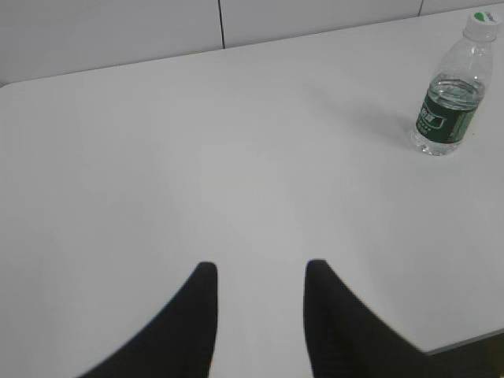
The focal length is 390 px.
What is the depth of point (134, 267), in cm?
41.2
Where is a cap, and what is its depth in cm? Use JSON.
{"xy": [481, 20], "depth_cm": 39.9}
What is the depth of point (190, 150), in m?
0.531
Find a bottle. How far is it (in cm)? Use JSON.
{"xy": [452, 93], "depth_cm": 43.9}
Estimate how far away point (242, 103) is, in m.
0.598
